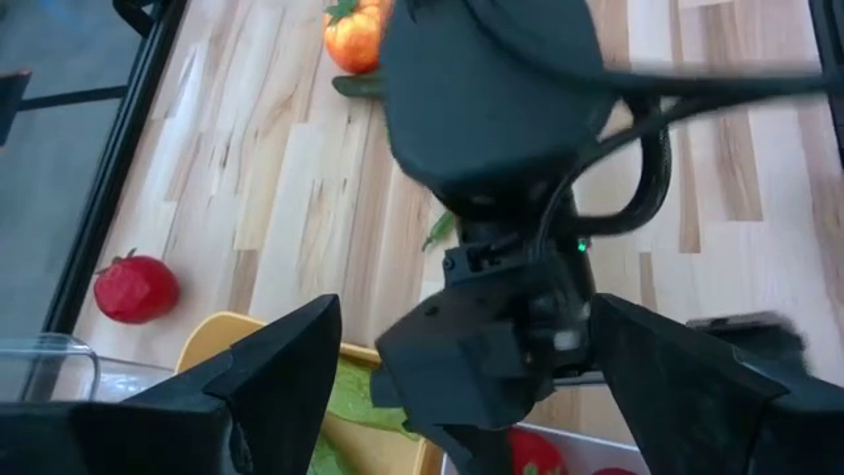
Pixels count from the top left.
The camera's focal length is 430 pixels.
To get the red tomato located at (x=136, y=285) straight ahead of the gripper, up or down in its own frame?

Shift down.

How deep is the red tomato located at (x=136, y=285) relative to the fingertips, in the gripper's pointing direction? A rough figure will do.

Around 27 centimeters to go.

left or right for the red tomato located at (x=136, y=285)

Left, no doubt.

